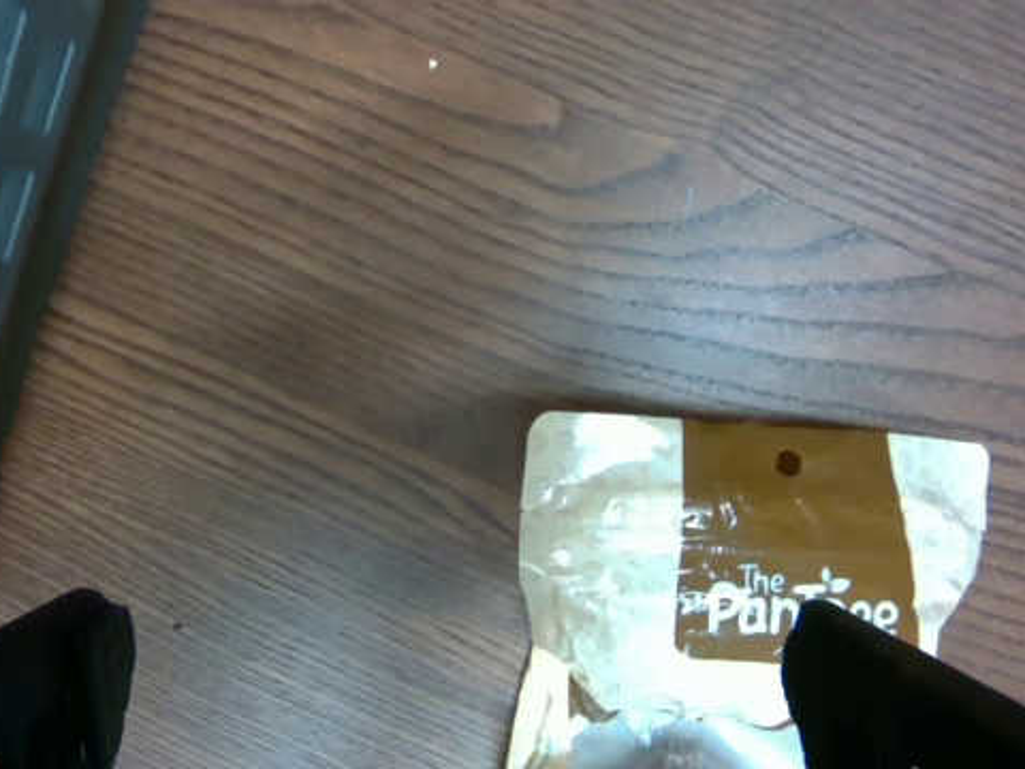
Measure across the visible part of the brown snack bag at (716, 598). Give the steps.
Real size: about 12.9 cm
Edge pixels: (524, 589), (950, 611)
Apparent size = sqrt((950 - 524)^2 + (611 - 589)^2) = 427 px
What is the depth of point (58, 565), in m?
0.25
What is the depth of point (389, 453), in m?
0.24
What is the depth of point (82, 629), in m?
0.09
